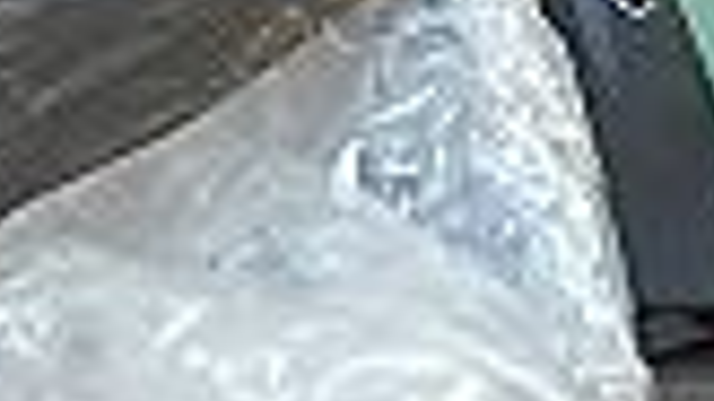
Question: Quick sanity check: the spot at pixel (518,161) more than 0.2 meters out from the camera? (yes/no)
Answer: No

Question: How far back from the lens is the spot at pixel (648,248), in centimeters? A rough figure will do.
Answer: 57

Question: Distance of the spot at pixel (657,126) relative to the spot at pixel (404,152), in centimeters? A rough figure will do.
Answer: 50

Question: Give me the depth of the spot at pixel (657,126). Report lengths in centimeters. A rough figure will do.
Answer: 61

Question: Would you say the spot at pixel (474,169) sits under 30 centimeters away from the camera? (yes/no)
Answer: Yes

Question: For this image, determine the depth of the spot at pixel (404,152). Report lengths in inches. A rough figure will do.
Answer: 6

